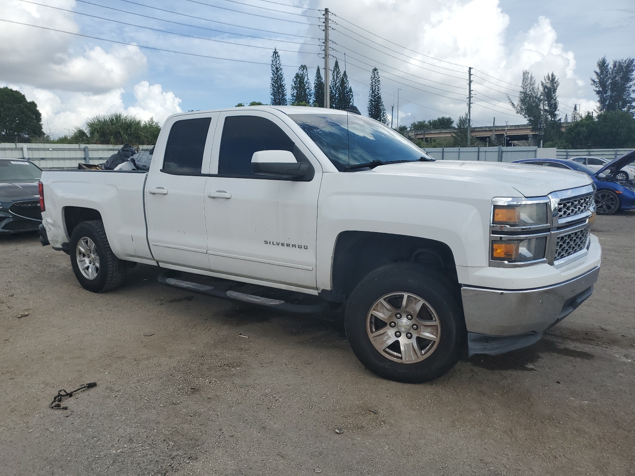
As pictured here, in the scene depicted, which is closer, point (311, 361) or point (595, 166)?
point (311, 361)

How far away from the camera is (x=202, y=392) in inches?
134

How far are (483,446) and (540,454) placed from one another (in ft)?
0.96

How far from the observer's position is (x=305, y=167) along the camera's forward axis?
3.70 m

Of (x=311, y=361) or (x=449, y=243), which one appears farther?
(x=311, y=361)

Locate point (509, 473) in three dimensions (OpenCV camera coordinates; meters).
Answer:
(0.97, 1.19, 2.51)

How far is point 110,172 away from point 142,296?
4.80ft

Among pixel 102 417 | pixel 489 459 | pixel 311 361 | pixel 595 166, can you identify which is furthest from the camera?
pixel 595 166

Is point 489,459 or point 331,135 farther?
point 331,135

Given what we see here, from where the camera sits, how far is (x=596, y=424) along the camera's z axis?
2.94 meters

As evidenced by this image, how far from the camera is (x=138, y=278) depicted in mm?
6508

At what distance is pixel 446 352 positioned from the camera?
3240 mm

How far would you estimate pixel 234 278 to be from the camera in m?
4.41

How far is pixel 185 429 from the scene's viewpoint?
9.66 ft

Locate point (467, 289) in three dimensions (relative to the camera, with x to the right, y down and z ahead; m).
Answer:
(0.93, 0.32, 3.07)

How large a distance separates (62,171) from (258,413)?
4.34 meters

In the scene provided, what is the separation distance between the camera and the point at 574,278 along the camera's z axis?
322cm

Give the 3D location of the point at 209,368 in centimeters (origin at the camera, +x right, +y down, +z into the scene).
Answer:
(-82, 100, 378)

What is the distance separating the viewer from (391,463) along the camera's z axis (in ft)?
8.54

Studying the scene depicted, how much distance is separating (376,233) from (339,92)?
51.4m

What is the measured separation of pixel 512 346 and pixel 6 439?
10.2ft

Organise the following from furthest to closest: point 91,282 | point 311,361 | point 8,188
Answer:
point 8,188
point 91,282
point 311,361

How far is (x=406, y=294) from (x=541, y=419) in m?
1.10
